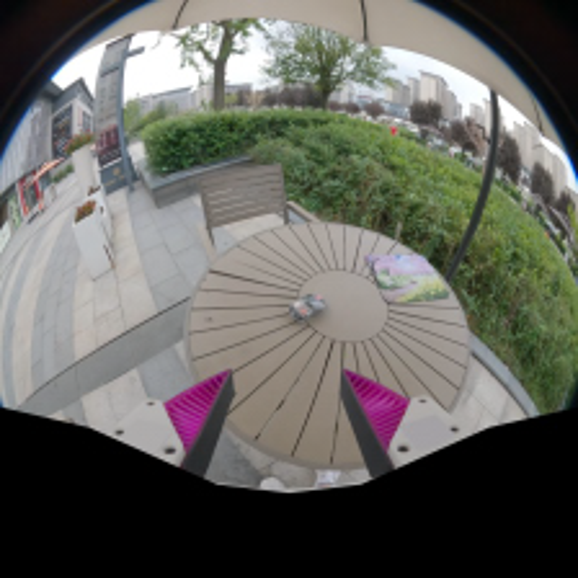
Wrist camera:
Between the small grey mouse located at [308, 303] and the pale mat located at [406, 269], the one that lies farther from the camera is the pale mat.
Between the green hedge located at [388, 176] and the slatted wooden chair located at [246, 197], the one that lies farther from the camera is the green hedge.
Between the spot at pixel [326, 437] and the round slatted wooden table located at [272, 349], the one that lies farther from the camera is the round slatted wooden table located at [272, 349].
Between the spot at pixel [145, 331] and the spot at pixel [215, 194], the one that lies farther from the camera is the spot at pixel [145, 331].
Between the spot at pixel [212, 189] and the spot at pixel [166, 192], the one that lies farther from the camera is the spot at pixel [166, 192].
Between the spot at pixel [249, 318] and the spot at pixel [354, 210], the one that lies farther from the camera is the spot at pixel [354, 210].
Taking depth into account, the slatted wooden chair located at [246, 197] and the small grey mouse located at [308, 303] are 878 mm apart.
The pale mat located at [406, 269] lies at a distance from the green hedge located at [388, 176] of about 1655 mm.
